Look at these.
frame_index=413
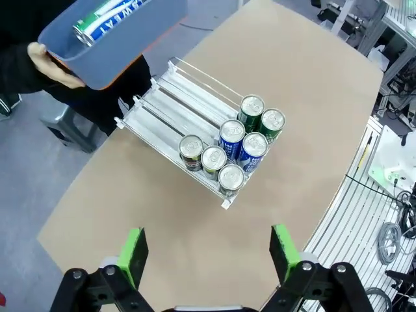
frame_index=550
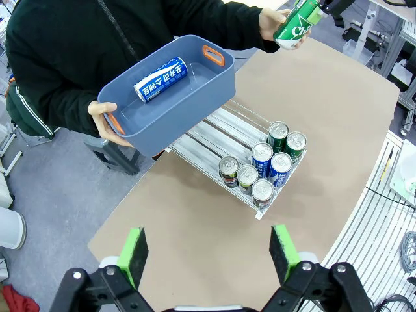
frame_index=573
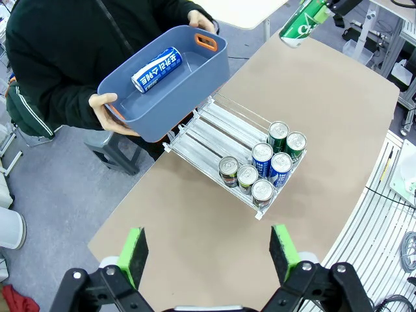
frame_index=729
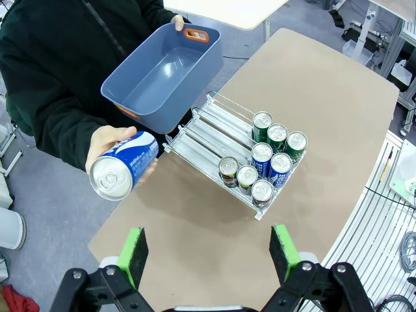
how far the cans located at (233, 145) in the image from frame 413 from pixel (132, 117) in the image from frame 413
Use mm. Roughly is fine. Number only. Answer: 319
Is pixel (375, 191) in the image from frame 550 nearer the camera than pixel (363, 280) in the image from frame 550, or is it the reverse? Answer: pixel (363, 280) in the image from frame 550
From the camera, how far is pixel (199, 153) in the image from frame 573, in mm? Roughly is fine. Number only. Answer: 734
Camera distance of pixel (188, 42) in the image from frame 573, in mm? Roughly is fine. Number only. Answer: 585
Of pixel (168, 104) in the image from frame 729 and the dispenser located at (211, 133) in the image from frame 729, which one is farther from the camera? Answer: dispenser located at (211, 133) in the image from frame 729
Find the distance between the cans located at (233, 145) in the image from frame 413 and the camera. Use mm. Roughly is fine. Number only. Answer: 468
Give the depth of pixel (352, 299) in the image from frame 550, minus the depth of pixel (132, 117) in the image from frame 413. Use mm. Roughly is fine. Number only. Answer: -559
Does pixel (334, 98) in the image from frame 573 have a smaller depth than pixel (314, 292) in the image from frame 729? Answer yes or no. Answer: no
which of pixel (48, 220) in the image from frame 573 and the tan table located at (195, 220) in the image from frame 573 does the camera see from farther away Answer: pixel (48, 220) in the image from frame 573
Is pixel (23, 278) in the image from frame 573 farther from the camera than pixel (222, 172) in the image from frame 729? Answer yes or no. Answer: yes
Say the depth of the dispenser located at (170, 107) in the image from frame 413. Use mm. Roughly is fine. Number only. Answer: 632
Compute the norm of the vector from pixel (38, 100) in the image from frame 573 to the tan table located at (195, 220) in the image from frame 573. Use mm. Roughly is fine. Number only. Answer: 573
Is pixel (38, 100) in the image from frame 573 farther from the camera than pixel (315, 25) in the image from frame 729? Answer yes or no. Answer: no
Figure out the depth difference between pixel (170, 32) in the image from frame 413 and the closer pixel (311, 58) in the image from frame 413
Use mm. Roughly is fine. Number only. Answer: 1202
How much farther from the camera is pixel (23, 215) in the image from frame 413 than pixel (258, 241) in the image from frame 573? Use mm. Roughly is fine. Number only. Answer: 790
